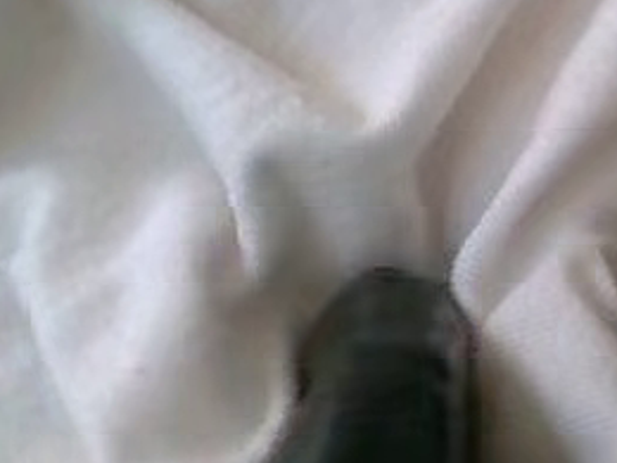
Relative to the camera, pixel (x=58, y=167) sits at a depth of 10 centimeters.
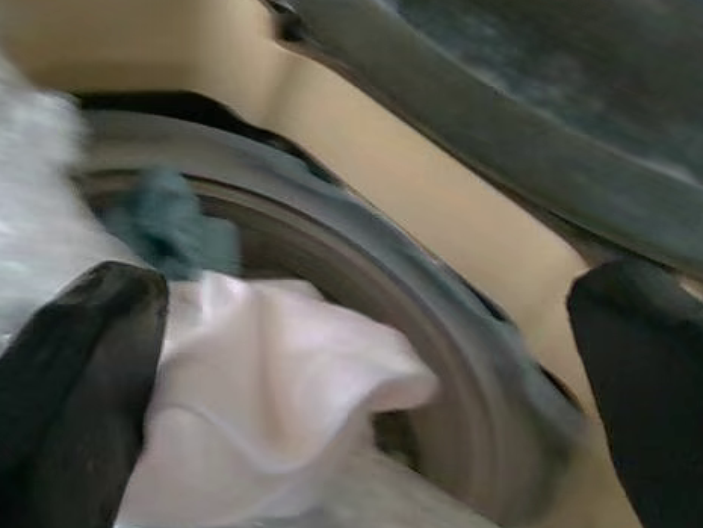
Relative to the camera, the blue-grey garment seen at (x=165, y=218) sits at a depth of 45 centimeters.
